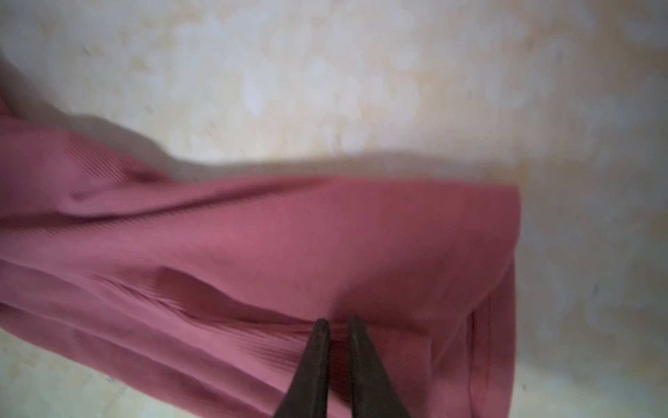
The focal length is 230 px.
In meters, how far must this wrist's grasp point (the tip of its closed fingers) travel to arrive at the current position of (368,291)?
0.024

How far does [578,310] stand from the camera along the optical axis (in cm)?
9.7

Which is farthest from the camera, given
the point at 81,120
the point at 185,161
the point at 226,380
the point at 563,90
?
the point at 81,120

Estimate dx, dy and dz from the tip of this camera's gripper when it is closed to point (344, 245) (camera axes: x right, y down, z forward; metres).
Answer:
(0.004, -0.034, 0.013)

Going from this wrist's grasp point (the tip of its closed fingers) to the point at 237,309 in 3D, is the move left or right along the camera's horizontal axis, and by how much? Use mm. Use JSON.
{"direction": "left", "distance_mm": 52}

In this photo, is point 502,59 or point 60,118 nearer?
point 502,59

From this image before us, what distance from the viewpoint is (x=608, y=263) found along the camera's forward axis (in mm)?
95

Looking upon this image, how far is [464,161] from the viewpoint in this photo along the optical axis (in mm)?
109

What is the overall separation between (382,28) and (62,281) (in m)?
0.229

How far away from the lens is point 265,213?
114 mm

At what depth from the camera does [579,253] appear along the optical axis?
0.320 feet

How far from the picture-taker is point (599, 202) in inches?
3.78

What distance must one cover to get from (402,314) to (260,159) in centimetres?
10.6

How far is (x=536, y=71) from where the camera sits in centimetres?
10.3

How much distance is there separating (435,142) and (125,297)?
17.9 centimetres

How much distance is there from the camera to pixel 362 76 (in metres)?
0.123

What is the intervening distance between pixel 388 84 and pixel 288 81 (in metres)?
0.056

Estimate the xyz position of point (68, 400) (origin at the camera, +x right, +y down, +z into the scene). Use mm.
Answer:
(-200, 136, 175)

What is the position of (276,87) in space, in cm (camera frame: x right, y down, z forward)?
(-3.4, -6.4, 13.5)

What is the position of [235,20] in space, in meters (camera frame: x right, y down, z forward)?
(-0.061, -0.107, 0.144)

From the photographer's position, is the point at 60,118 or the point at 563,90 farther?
the point at 60,118

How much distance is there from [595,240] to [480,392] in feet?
0.248

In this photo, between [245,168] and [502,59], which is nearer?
[502,59]

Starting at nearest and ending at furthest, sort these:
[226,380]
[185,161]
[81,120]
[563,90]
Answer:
[563,90] → [226,380] → [185,161] → [81,120]

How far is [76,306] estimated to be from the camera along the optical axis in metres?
0.142

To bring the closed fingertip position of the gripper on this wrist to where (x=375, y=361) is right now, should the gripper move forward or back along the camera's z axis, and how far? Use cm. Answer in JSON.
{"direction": "back", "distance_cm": 2.2}
